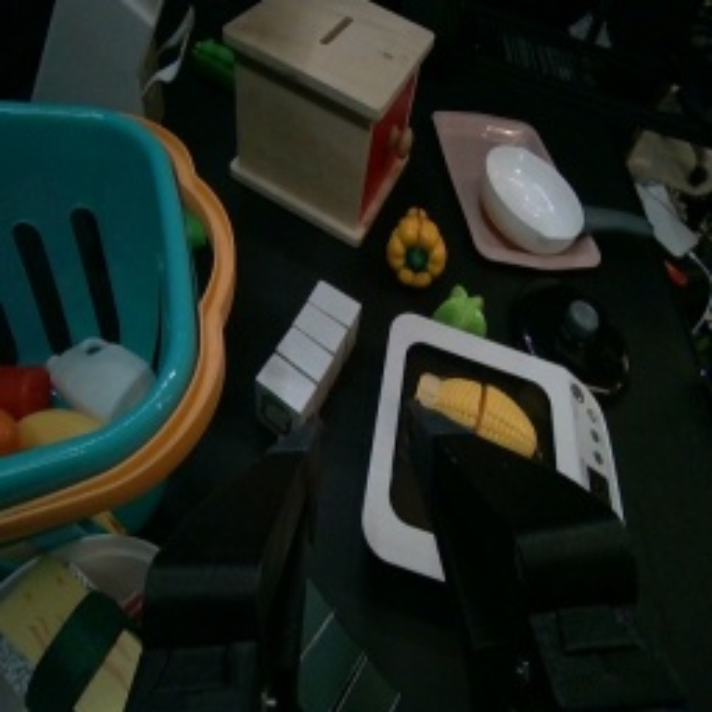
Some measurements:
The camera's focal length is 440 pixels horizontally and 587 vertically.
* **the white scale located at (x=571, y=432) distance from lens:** 12in.
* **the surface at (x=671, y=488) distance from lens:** 13in.
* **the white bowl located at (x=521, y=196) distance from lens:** 19in.
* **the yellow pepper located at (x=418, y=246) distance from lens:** 14in.
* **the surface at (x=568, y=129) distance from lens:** 24in.
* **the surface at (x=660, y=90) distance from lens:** 31in.
